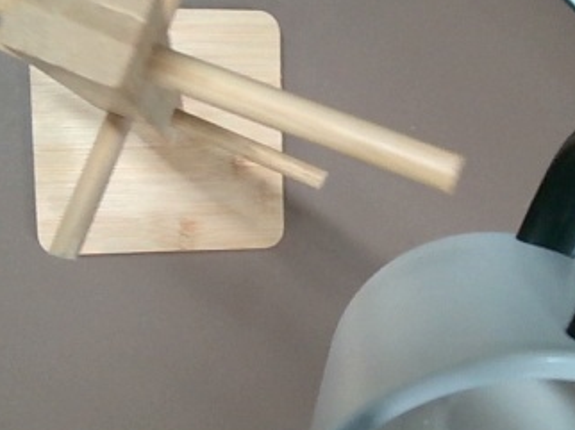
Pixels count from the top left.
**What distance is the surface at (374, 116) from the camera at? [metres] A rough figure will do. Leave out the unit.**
0.50

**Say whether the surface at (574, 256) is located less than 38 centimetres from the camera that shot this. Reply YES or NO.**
YES

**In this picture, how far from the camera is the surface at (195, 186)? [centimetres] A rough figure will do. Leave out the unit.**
48

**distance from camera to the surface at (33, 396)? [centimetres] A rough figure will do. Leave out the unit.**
48

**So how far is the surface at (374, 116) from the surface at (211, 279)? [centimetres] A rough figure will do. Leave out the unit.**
16

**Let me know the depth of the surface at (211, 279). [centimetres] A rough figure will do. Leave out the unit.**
49

